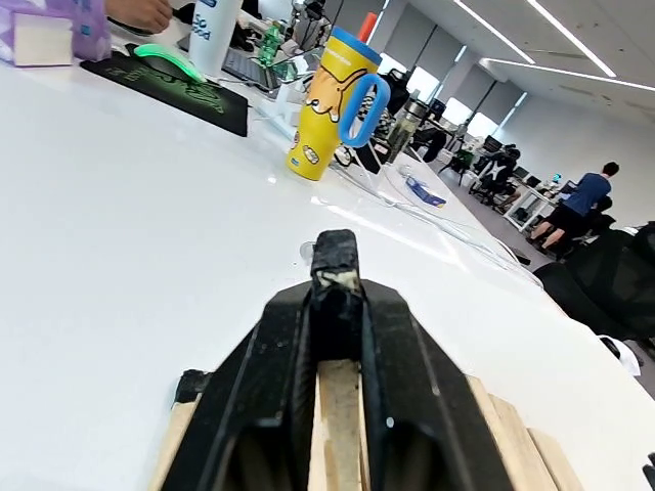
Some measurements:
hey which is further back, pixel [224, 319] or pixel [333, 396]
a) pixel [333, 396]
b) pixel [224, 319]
b

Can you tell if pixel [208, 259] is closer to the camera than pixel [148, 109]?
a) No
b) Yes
b

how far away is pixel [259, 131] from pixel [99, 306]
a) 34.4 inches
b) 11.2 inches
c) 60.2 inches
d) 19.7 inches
d

